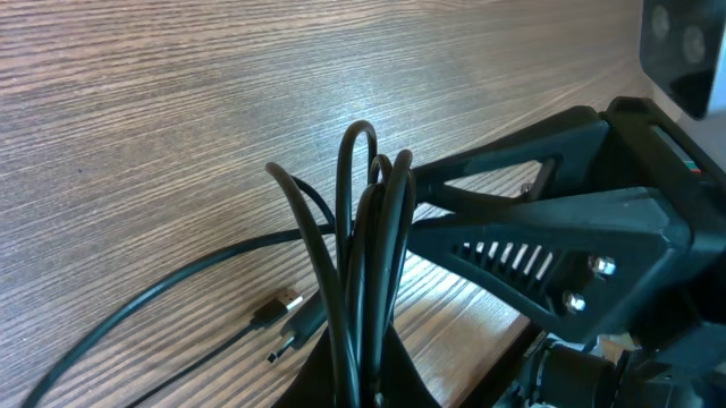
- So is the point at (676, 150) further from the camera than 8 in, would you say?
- no
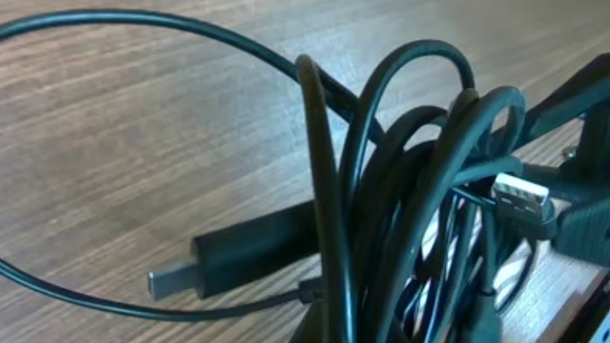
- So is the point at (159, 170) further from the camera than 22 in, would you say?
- no
